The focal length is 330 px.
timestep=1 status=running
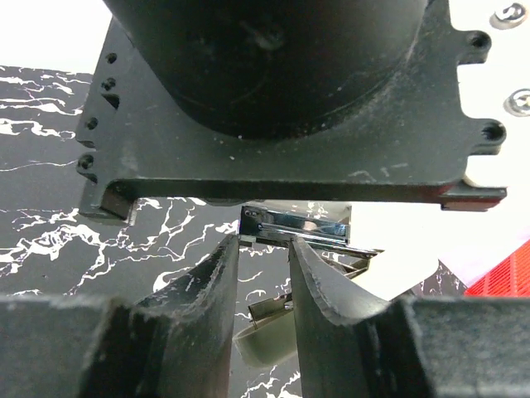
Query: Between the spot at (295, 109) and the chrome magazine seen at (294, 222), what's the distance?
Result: 103 millimetres
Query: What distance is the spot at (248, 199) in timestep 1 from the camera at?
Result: 70 millimetres
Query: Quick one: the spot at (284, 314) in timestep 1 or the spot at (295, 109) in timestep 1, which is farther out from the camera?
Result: the spot at (284, 314) in timestep 1
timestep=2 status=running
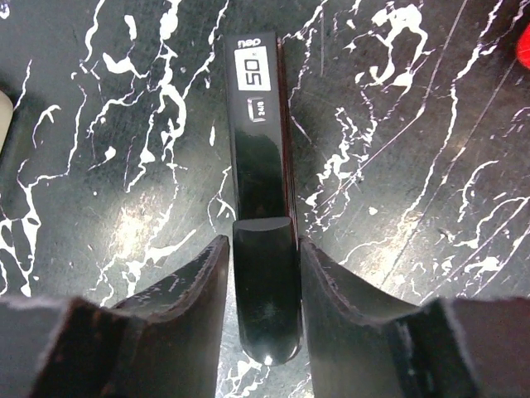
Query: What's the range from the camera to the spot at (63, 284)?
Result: 204 millimetres
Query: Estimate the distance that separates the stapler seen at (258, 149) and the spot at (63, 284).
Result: 158 millimetres
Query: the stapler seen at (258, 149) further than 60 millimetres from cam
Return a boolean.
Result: true
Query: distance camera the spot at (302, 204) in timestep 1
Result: 158 millimetres
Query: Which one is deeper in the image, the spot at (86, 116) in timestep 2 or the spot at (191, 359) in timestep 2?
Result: the spot at (86, 116) in timestep 2
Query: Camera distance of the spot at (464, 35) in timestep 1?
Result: 62 millimetres
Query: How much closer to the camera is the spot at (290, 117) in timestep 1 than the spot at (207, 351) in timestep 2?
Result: 35 millimetres
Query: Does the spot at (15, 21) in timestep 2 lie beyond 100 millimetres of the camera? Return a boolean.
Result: true
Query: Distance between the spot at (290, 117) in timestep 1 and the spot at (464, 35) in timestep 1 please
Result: 38 millimetres
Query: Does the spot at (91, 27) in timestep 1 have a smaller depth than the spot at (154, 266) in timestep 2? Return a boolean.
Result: false
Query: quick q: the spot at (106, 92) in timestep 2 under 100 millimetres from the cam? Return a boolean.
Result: false
